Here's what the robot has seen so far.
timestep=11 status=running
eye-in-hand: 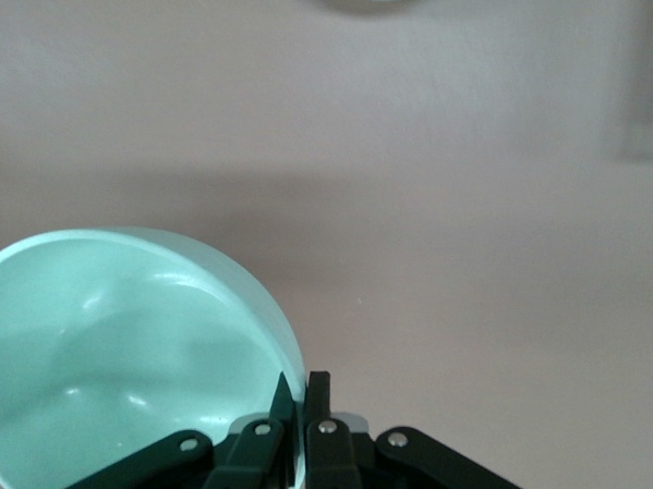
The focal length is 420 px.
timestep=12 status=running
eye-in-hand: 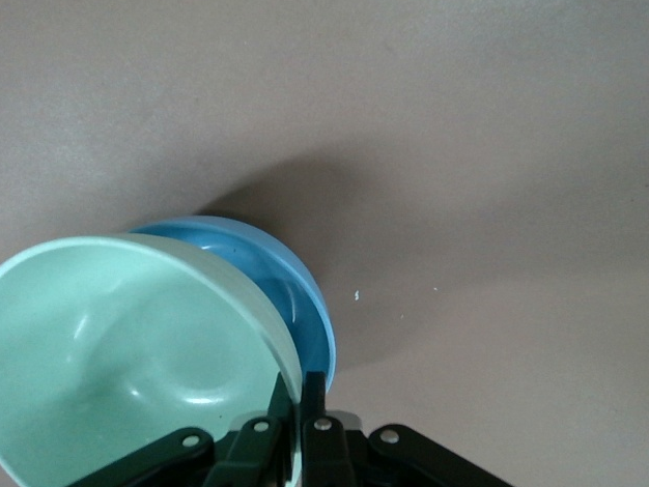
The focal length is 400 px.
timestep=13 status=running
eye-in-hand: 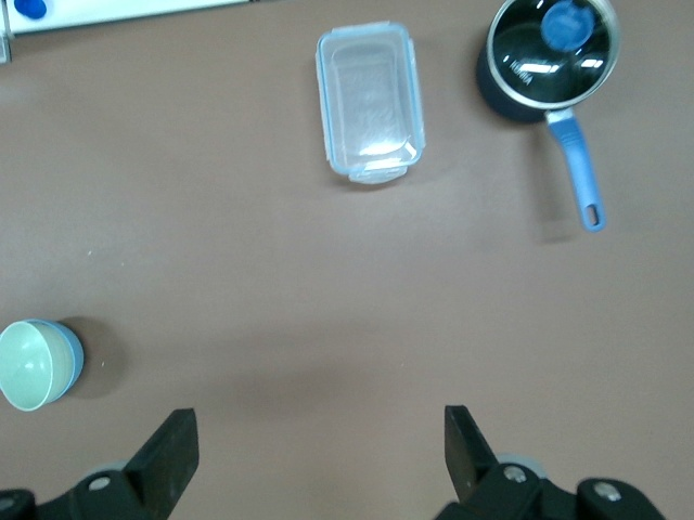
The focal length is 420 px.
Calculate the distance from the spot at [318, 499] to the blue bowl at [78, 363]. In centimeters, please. 44
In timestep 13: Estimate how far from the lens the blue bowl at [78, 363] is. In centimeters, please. 66
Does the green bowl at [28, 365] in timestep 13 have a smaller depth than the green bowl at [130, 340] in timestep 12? nope
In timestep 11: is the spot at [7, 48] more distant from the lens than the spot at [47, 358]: yep
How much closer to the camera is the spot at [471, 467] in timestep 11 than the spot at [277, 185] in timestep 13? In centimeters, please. 57
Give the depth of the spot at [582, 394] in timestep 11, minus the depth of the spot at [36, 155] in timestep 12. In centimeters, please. 24
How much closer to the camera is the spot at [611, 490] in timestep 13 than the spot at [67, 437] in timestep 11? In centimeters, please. 8
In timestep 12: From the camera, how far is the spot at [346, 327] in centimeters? 25
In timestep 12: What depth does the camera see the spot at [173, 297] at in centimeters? 20
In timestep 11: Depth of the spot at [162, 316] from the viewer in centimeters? 20
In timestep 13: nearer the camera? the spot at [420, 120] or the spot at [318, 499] spot at [420, 120]
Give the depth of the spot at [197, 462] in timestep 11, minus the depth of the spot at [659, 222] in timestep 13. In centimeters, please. -53
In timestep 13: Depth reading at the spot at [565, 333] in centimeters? 65
